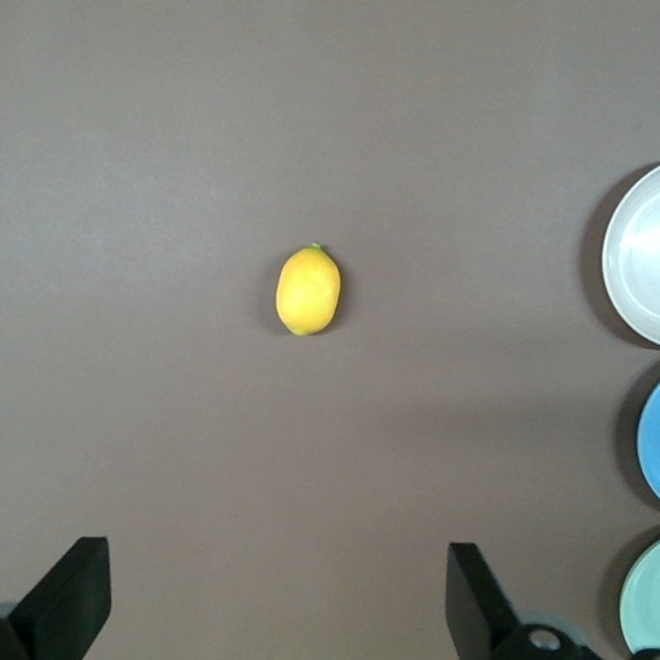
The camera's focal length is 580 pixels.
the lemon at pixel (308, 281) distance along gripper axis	15.8 in
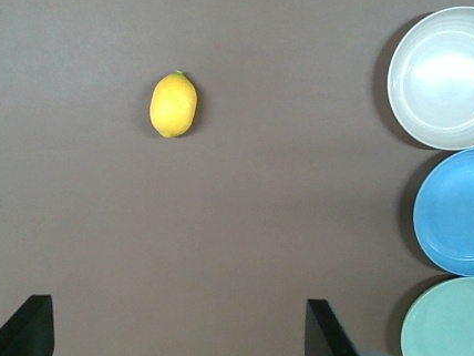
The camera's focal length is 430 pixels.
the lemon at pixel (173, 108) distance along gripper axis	16.5 in
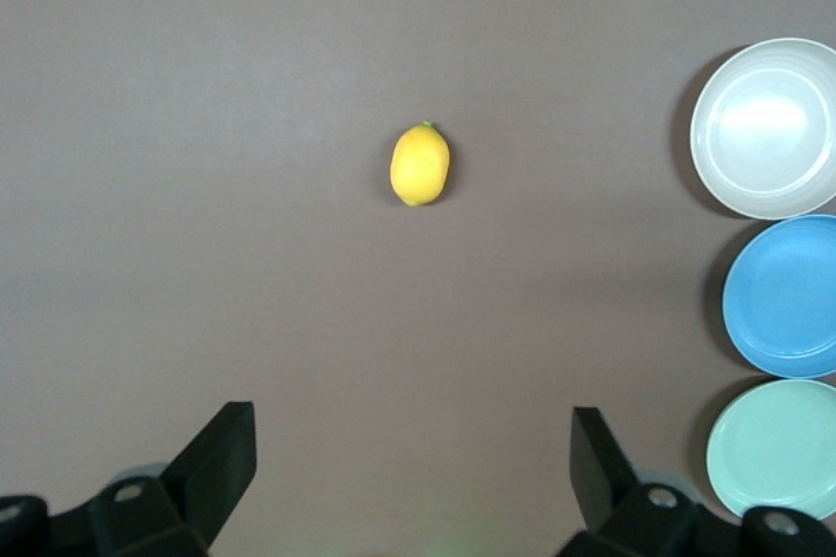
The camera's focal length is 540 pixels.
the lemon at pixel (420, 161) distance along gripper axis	16.3 in
